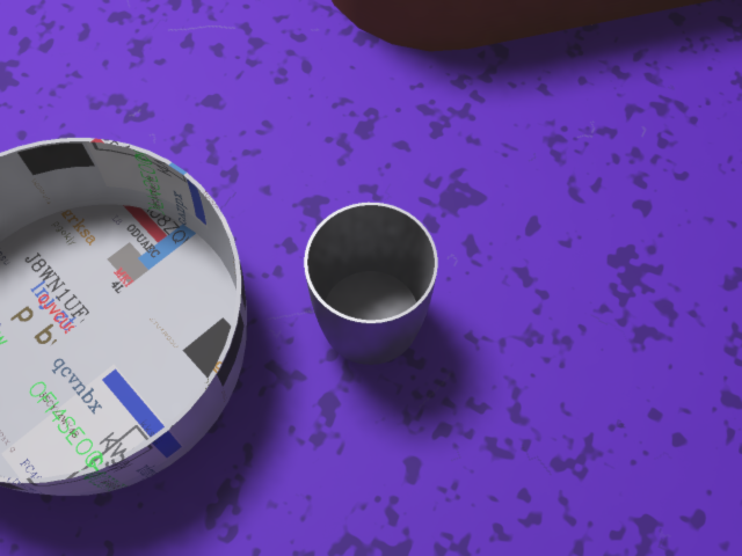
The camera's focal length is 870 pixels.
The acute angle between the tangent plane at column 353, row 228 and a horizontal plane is 89°.
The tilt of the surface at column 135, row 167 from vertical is 3°.
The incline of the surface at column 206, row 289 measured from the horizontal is 0°.
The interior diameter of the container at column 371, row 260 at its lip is 0.044 m.
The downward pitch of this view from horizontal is 66°.
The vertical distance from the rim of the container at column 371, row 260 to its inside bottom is 0.051 m.
